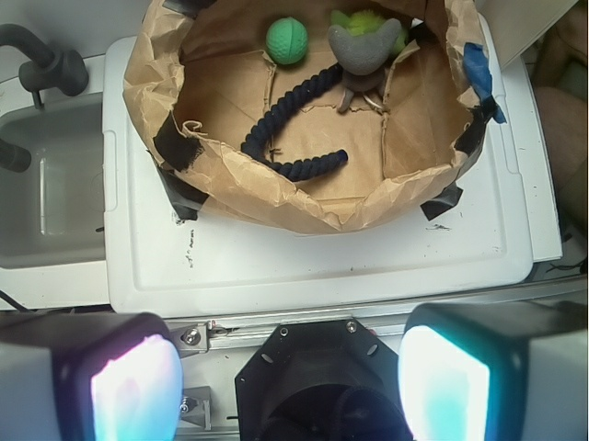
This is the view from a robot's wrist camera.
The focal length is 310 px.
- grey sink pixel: (47, 192)
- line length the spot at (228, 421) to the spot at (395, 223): 24 cm
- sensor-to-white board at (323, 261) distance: 28 cm
